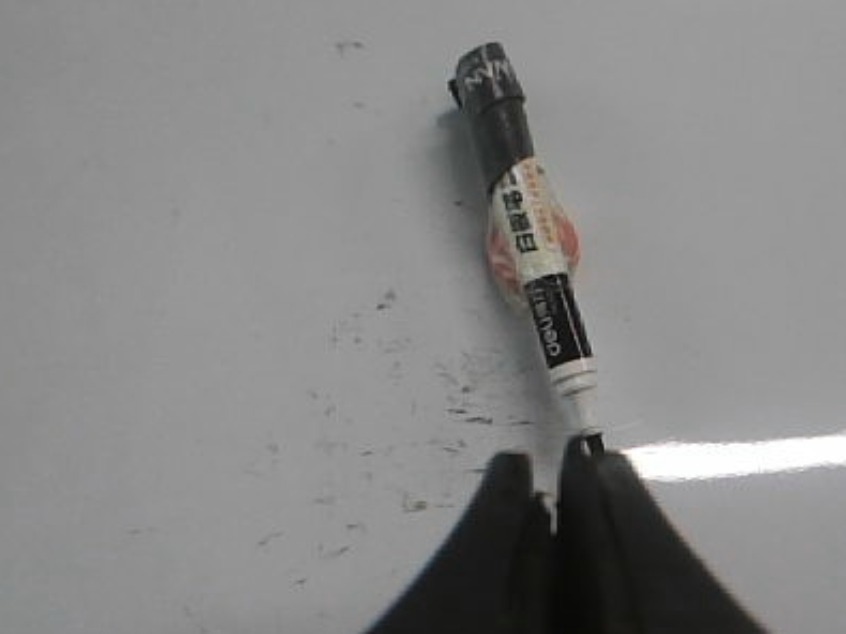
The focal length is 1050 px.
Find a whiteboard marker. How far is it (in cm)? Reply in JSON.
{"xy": [532, 238], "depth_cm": 32.7}
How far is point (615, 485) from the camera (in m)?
0.112
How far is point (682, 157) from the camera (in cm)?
36.2
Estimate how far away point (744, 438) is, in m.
0.341
